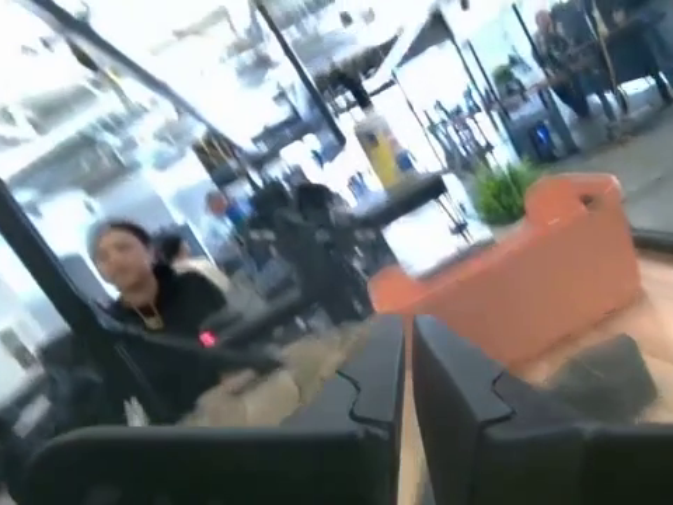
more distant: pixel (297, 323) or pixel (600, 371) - pixel (297, 323)
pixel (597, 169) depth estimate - 148.6 inches
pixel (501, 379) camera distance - 2.7 inches
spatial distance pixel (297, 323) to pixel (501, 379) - 41.1 inches
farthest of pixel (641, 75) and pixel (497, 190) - pixel (641, 75)
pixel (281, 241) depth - 23.9 inches
